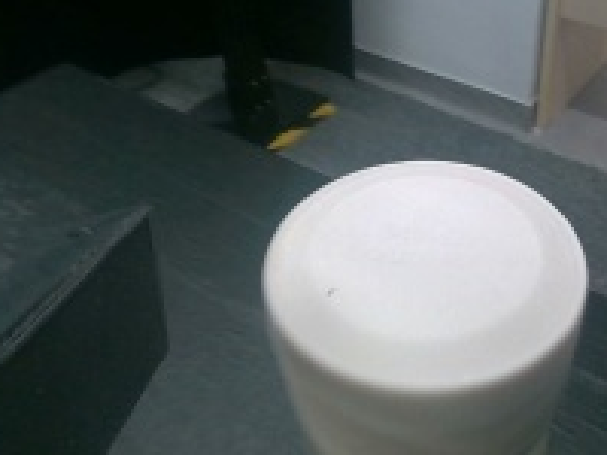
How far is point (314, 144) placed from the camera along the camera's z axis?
1.907 m

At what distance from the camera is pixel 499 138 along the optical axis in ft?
6.017

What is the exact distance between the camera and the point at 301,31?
77.92 inches

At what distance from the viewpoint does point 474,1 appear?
1.773 meters

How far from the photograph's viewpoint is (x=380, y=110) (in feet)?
6.595

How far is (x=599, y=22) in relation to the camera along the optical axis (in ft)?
5.118

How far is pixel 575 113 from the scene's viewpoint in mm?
1893

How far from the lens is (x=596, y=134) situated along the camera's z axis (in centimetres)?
179.6
